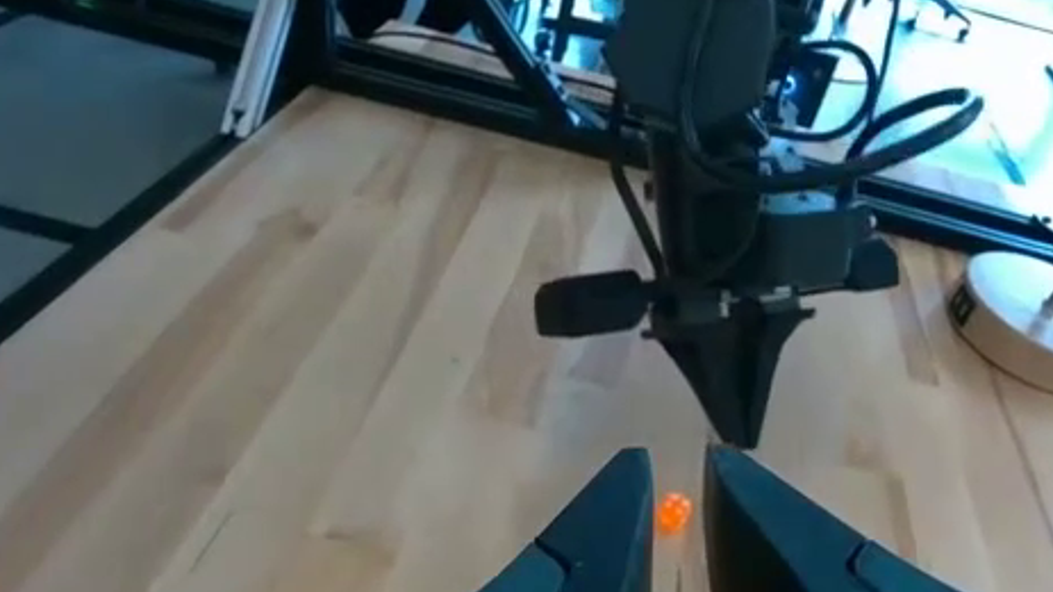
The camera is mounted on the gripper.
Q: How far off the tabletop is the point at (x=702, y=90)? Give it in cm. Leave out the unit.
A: 20.5
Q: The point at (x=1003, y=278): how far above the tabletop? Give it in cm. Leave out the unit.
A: 3.3
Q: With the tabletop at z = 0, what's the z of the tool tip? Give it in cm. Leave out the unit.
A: 22.4
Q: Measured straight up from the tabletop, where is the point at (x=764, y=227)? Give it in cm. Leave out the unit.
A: 15.2
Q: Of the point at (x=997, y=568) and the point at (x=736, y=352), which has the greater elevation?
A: point at (x=736, y=352)
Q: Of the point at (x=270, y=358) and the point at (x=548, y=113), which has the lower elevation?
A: point at (x=270, y=358)
